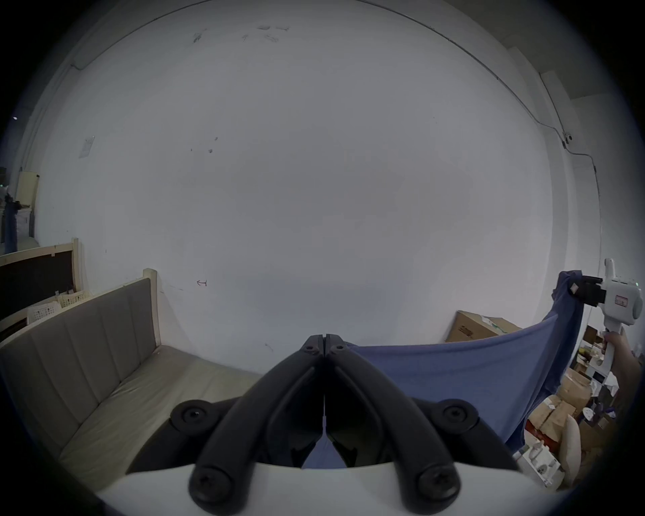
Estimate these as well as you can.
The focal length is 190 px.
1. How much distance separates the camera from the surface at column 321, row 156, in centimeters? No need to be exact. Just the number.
66
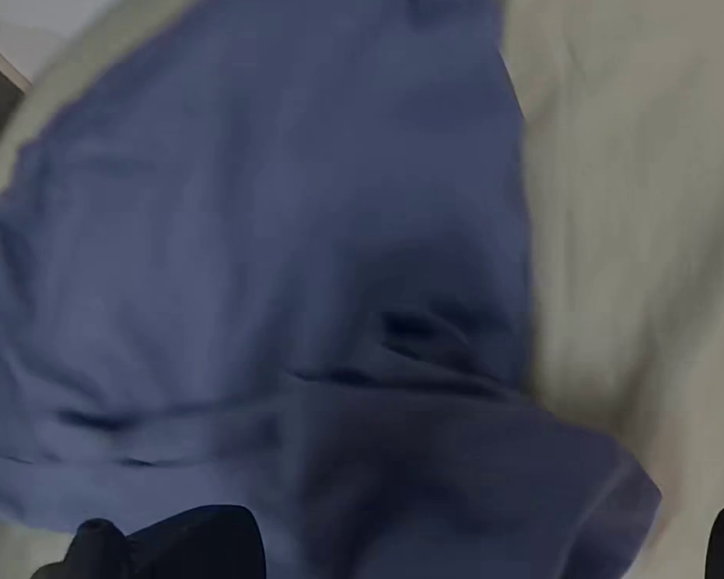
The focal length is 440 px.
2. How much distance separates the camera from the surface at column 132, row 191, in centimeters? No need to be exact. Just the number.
26
